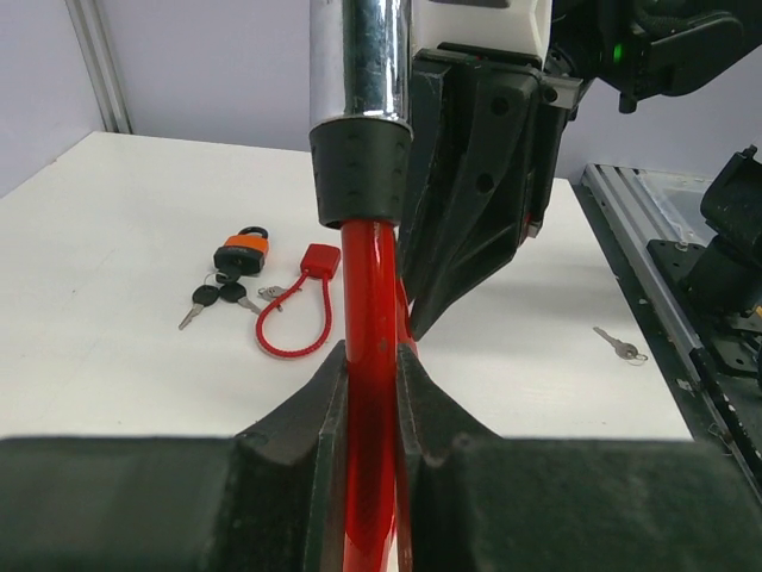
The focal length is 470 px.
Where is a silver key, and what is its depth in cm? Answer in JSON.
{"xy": [625, 350], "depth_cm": 41.4}
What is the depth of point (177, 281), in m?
0.440
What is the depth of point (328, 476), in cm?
6.8
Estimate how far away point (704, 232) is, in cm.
57.8
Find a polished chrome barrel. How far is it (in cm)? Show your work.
Position in the image: (358, 36)
Edges: (311, 64), (410, 64)
Apparent size = 410 − 311 = 99 px
Real size ≈ 2.1 cm
Depth = focal length × real size ÷ apparent size = 470 × 2.1 ÷ 99 = 10.0 cm
